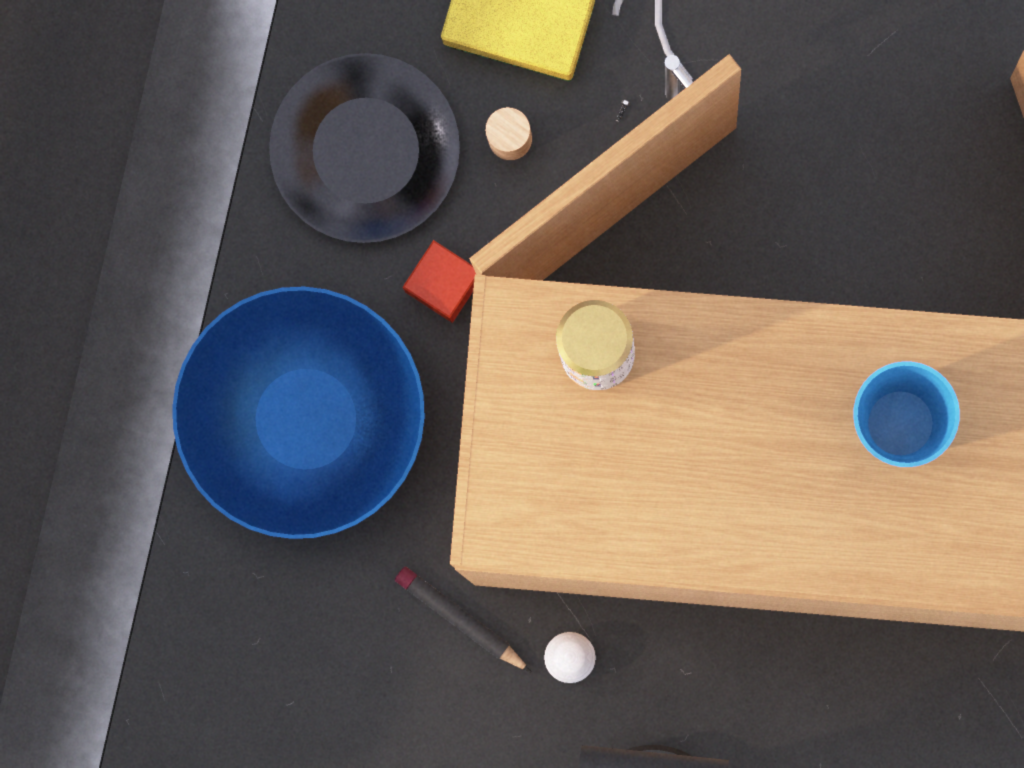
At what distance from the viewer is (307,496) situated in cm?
365.6

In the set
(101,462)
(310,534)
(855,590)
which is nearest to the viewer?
(855,590)

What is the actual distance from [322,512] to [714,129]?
428 millimetres

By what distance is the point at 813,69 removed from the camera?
3683mm

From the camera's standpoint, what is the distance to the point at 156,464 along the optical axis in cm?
449.2

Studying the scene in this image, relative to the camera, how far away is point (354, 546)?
12.031 feet

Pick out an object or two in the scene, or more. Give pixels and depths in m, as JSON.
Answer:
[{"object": "bowl", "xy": [298, 412], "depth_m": 3.673}, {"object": "cylinder", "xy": [509, 133], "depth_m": 3.633}]

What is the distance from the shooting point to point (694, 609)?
11.986ft

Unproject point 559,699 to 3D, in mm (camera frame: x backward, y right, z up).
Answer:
(-3652, 37, -247)

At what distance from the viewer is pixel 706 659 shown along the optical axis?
3650 millimetres

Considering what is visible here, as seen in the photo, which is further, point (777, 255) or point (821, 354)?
point (777, 255)

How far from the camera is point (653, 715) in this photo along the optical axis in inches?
143.63

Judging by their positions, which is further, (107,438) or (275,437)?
(107,438)

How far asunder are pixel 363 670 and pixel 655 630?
0.231 meters

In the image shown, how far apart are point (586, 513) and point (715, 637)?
34.8 cm

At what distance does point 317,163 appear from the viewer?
12.099 ft

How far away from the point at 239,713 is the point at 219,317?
31.5cm

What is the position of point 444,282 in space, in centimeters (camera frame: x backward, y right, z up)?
(-363.6, -5.3, 7.9)
